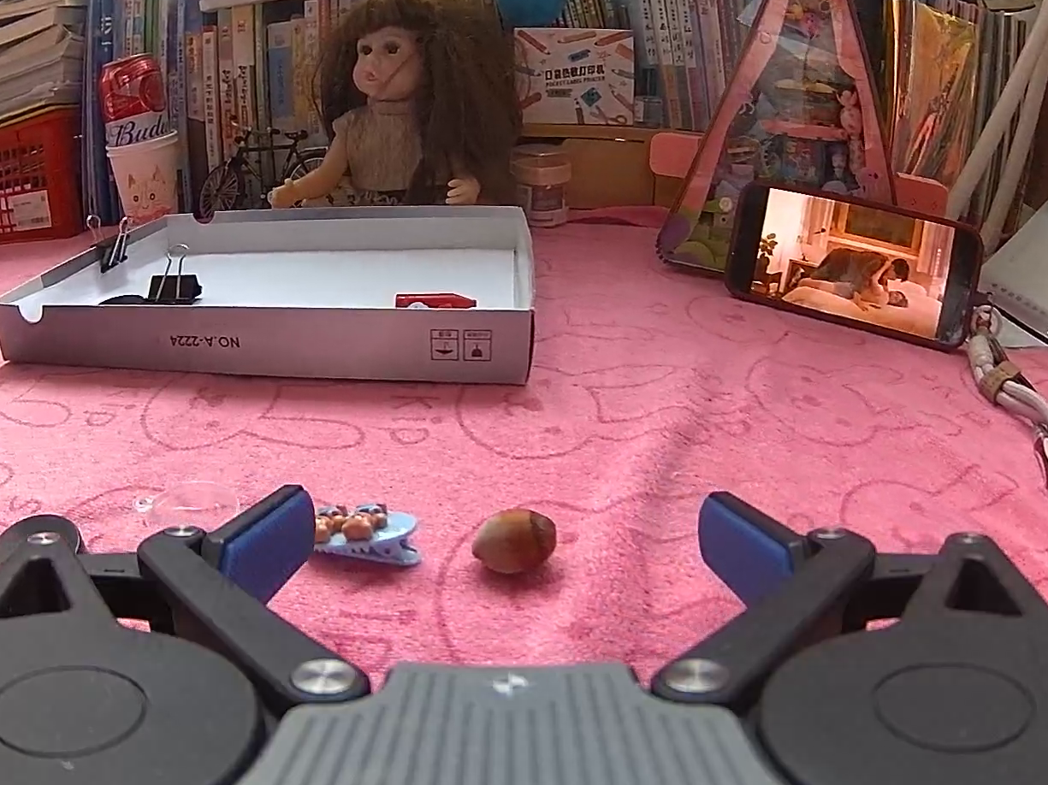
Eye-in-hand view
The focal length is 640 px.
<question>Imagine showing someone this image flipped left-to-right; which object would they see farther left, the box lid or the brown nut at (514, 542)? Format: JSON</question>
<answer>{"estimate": "the brown nut"}</answer>
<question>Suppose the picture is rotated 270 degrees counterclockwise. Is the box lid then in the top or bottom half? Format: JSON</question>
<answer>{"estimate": "top"}</answer>
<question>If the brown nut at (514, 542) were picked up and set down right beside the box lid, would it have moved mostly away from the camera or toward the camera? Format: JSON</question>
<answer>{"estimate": "away from the camera"}</answer>
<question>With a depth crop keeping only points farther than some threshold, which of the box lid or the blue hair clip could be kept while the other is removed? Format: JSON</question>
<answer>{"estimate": "the box lid"}</answer>
